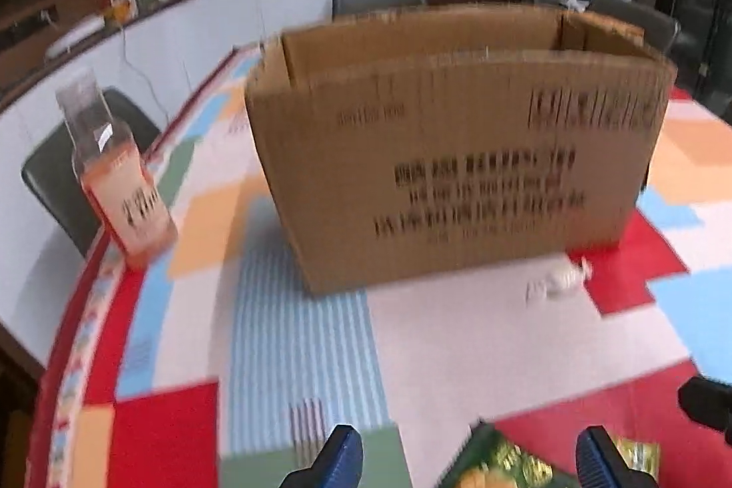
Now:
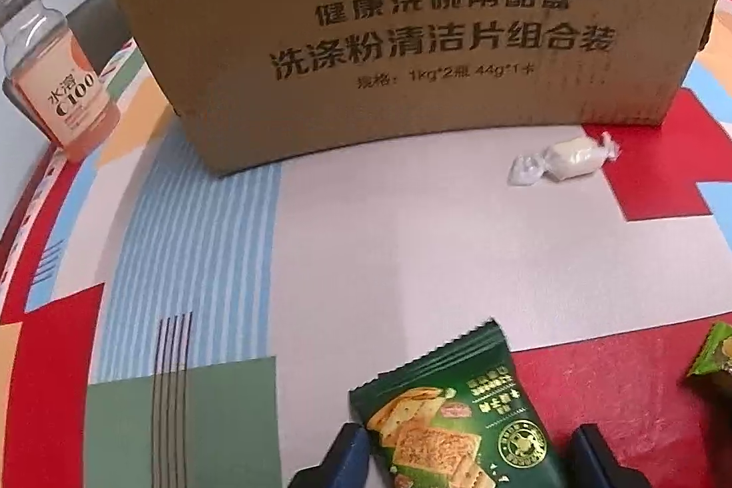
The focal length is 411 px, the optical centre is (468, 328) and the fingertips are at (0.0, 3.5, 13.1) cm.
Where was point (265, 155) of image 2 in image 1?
[355, 284]
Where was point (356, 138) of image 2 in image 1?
[420, 273]
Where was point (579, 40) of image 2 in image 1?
[565, 203]
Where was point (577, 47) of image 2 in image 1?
[564, 208]
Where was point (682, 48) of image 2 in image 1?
[629, 196]
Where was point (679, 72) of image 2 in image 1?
[629, 210]
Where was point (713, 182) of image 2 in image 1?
[657, 278]
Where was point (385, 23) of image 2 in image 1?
[451, 203]
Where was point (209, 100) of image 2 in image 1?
[325, 243]
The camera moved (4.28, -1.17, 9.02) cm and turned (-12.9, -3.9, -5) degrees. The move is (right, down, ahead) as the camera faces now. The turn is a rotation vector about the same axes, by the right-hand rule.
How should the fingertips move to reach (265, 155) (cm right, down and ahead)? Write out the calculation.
In image 1: (355, 284)
Lens distortion: too large to triangulate
Depth by eye ≈ 16.2 cm
Right of the camera ≈ -9.5 cm
Down from the camera ≈ -8.1 cm
Offset = (right, down, depth) − fingertips = (-9.5, -8.1, 16.2) − (0.0, 3.5, 13.1) = (-9.5, -11.6, 3.1) cm
Between the fingers? no
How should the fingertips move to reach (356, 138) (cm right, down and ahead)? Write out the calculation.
In image 1: (420, 273)
Lens distortion: too large to triangulate
Depth by eye ≈ 16.7 cm
Right of the camera ≈ -5.1 cm
Down from the camera ≈ -8.6 cm
Offset = (right, down, depth) − fingertips = (-5.1, -8.6, 16.7) − (0.0, 3.5, 13.1) = (-5.1, -12.1, 3.6) cm
Between the fingers? no
